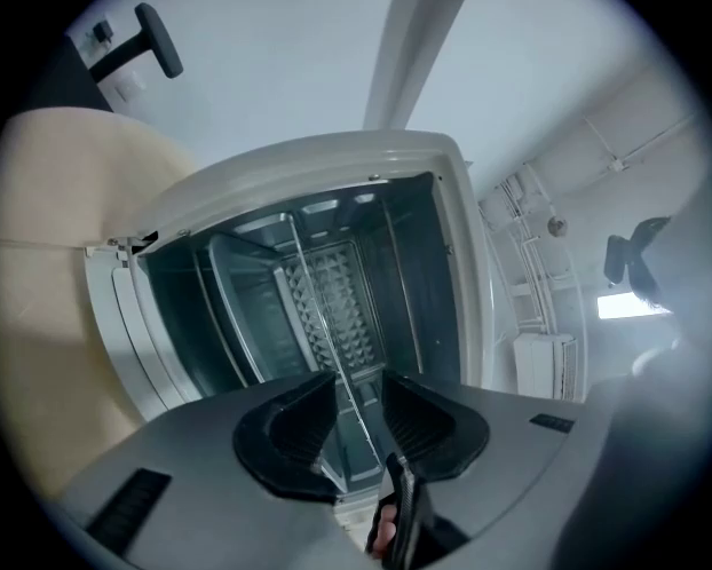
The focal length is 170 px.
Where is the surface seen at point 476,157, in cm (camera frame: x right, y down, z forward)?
(93.8, -100.0, 98.1)

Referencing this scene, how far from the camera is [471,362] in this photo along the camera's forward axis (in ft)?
0.405

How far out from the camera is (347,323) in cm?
35.7

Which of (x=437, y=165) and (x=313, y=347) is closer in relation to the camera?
(x=437, y=165)

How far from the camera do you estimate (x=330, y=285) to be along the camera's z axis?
338mm

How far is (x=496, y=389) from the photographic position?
1700 mm

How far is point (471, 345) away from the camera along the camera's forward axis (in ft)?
0.396

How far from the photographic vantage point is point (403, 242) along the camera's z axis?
0.164 meters

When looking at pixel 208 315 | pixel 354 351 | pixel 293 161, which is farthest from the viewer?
pixel 354 351

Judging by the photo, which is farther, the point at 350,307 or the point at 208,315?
the point at 350,307

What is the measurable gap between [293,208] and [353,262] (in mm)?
232

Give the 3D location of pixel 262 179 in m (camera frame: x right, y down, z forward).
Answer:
(-0.051, -0.057, 0.078)

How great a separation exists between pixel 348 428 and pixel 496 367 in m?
2.510

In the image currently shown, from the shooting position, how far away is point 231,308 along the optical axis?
10.2 cm

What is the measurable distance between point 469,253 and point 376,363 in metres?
0.341

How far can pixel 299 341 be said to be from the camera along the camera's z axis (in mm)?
310

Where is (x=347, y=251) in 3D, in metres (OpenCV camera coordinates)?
(-0.017, -0.066, 0.330)

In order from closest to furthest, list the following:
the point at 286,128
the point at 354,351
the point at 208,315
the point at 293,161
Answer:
the point at 293,161 → the point at 208,315 → the point at 354,351 → the point at 286,128

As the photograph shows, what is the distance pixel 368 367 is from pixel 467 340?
30.0cm

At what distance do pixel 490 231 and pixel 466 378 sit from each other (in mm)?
2545

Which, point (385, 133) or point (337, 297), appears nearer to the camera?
point (385, 133)

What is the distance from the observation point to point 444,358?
152mm

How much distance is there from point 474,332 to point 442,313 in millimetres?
32
